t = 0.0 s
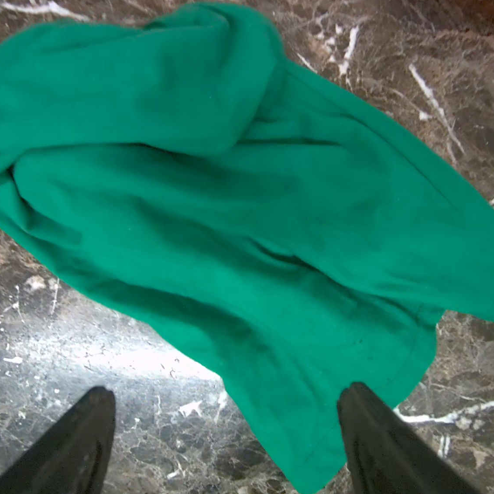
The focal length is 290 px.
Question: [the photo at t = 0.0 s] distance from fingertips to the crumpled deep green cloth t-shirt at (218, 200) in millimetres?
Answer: Approximately 143 mm.

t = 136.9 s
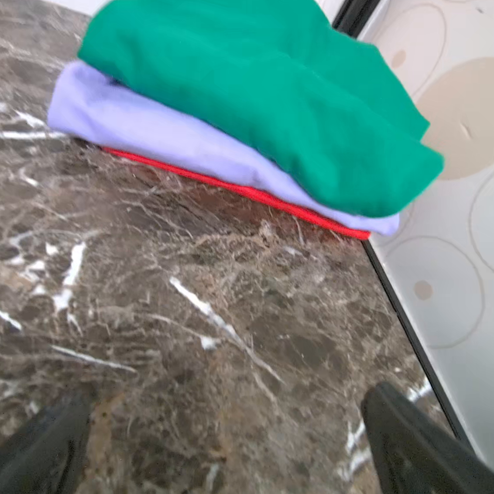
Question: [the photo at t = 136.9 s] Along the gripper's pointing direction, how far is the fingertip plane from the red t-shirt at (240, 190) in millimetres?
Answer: Around 164 mm to go.

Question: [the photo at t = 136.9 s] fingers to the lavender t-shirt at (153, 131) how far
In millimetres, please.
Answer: About 154 mm from the lavender t-shirt at (153, 131).

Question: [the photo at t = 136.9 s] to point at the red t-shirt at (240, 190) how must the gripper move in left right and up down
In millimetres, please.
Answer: Roughly 9 mm right and 10 mm up.

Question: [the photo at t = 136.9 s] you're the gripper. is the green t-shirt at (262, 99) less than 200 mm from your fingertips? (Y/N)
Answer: Y

